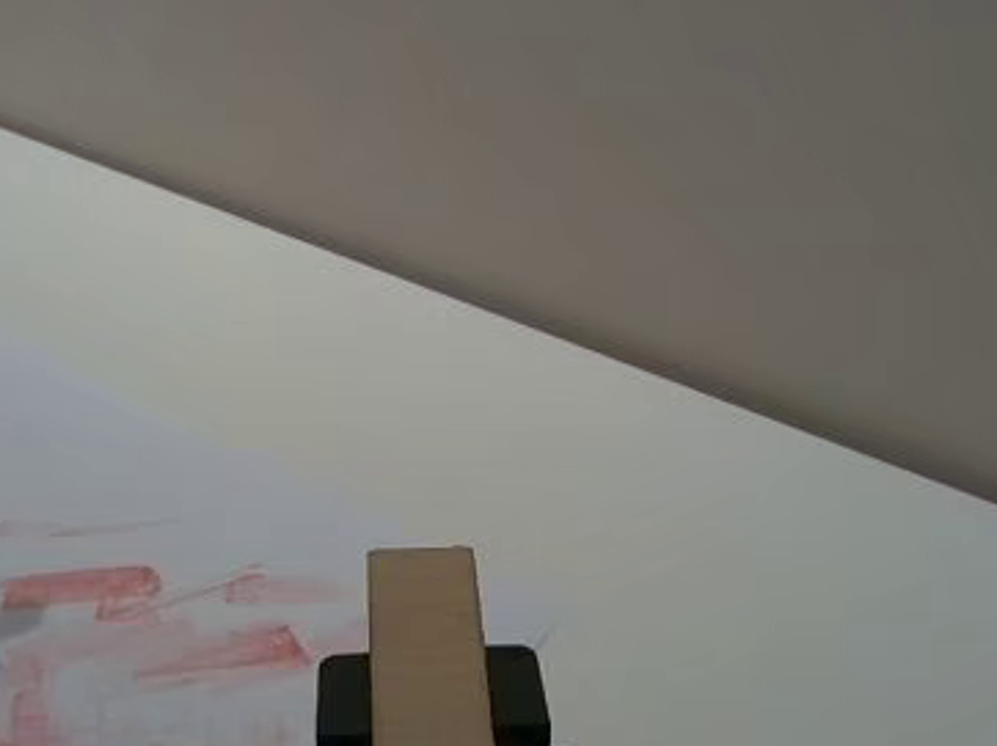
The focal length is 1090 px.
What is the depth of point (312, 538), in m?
0.324
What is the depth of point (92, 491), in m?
0.337
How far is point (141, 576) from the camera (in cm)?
30.8
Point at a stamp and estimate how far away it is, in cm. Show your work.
Location: (428, 695)
Edge pixels: (369, 725), (492, 718)
Span in pixels = sqrt((492 - 369)^2 + (725 - 718)^2) = 123 px
True span: about 1.7 cm
Depth = focal length * true span / span in pixels = 1090 * 1.7 / 123 = 15.1 cm
